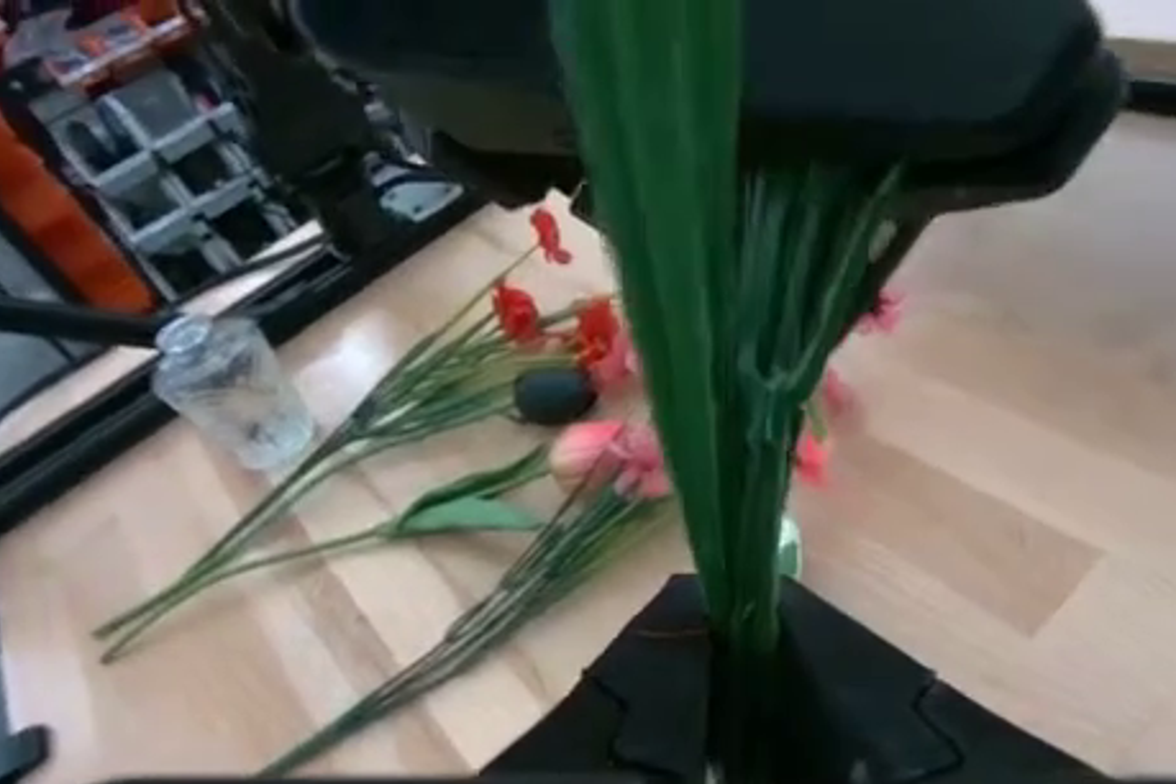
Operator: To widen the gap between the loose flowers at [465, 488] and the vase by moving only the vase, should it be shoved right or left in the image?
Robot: left
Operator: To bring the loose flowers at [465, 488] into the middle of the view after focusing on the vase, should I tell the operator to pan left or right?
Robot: right
